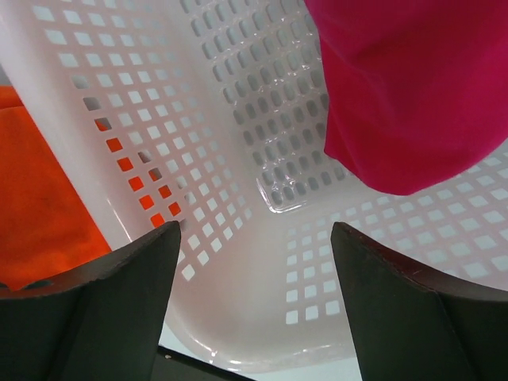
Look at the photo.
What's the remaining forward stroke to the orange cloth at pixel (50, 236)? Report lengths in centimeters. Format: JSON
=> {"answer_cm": 1.6}
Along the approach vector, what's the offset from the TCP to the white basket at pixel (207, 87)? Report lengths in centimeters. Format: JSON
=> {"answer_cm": 12.0}
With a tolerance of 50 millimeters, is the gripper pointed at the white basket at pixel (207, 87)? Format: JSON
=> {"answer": true}
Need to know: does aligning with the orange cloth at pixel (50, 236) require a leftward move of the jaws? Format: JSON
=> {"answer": true}
